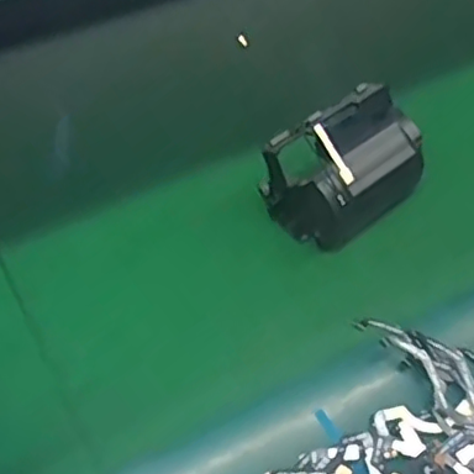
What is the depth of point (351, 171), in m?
0.310
